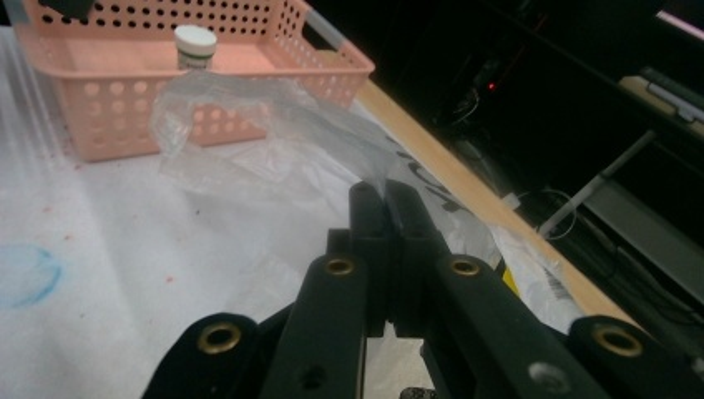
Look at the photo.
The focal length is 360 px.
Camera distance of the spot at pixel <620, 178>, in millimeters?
I'd estimate 1360 mm.
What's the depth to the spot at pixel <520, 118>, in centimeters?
Its depth is about 181.7 cm.
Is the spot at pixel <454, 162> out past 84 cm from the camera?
No
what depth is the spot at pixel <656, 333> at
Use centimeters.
143.8 cm from the camera.
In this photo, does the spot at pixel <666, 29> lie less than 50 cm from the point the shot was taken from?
No
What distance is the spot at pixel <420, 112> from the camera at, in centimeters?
Roughly 163.6 cm.
